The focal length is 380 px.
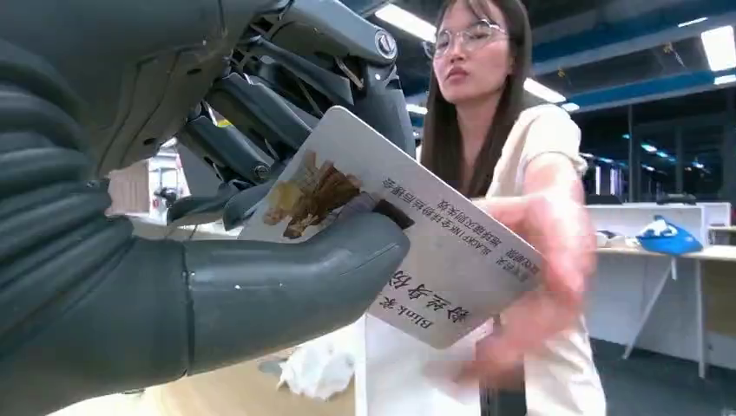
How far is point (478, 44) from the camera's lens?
543 millimetres

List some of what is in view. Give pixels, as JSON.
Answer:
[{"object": "card", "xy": [434, 260]}]

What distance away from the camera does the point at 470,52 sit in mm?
545

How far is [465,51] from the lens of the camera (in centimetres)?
54.4
